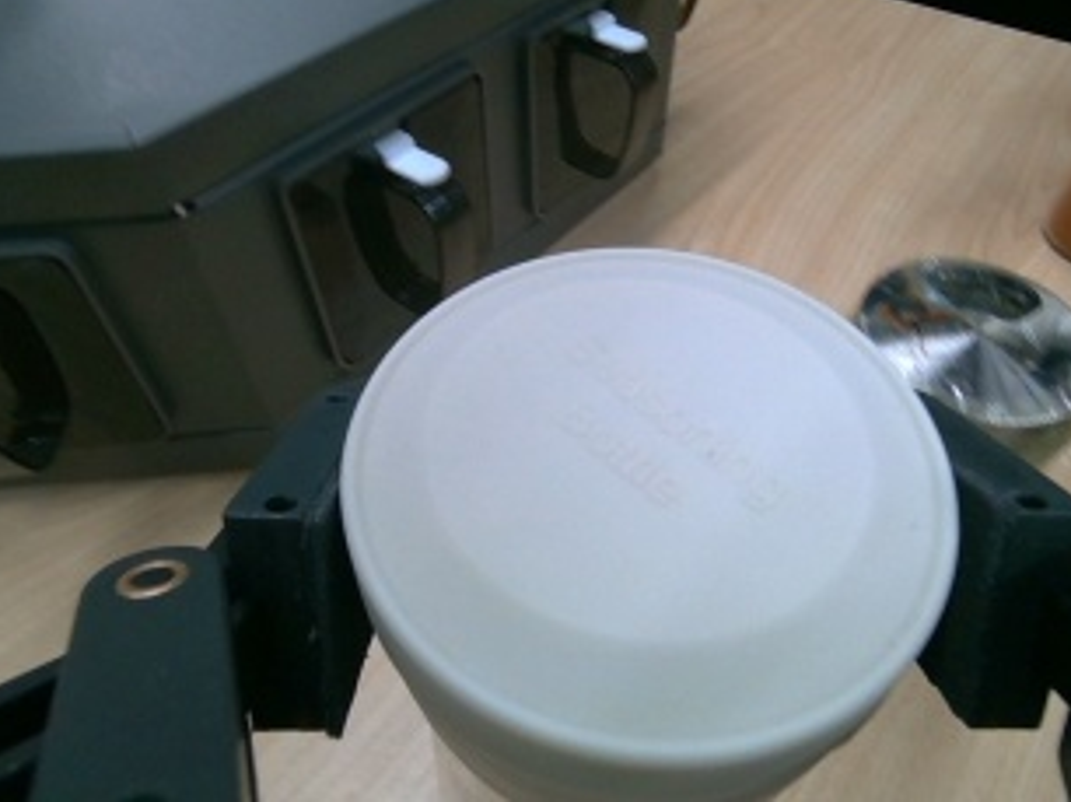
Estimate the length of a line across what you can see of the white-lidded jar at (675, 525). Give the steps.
Physical span ≈ 5.9 cm
Edges: (348, 525), (953, 525)
Span in the image = 953 - 348 = 605 px
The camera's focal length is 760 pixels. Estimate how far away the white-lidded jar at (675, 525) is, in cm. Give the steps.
Depth = focal length · physical span / span in the image = 760 · 5.9 / 605 = 7.4 cm
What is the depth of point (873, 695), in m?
0.063
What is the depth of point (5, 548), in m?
0.302
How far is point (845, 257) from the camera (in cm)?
43.4
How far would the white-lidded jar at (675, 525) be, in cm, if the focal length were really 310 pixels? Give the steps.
Depth = focal length · physical span / span in the image = 310 · 5.9 / 605 = 3.0 cm
